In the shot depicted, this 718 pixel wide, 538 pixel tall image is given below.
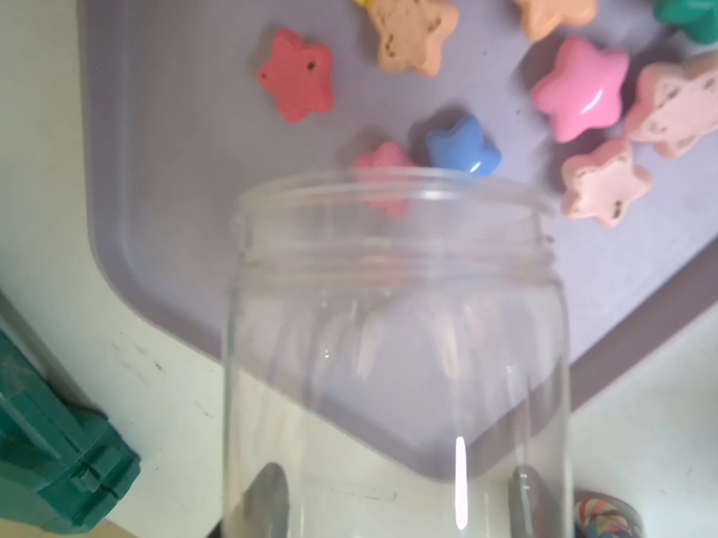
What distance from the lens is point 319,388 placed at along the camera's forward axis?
2.31 inches

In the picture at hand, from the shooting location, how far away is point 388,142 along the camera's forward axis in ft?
0.412

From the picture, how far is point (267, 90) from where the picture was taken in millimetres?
128

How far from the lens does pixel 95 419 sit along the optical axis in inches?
11.32

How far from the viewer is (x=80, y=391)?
0.295m

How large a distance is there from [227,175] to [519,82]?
0.373ft

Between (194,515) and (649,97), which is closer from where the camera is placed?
(649,97)

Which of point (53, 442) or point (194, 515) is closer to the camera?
point (53, 442)

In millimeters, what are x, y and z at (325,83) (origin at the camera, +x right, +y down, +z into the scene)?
(-10, -56, 122)

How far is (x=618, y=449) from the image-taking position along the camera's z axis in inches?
6.27

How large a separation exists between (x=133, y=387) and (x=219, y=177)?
185 mm

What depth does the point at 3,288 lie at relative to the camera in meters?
0.258

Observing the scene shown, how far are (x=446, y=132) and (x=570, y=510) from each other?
0.183m

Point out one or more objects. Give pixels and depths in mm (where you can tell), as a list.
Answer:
- clear jar [396, 351]
- lilac tray [162, 181]: 169 mm

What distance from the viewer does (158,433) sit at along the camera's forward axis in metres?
0.293

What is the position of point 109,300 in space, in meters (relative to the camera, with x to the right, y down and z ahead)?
(-0.142, 0.018, 0.229)

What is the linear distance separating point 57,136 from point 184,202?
2.49 inches

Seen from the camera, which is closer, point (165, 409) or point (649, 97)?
point (649, 97)
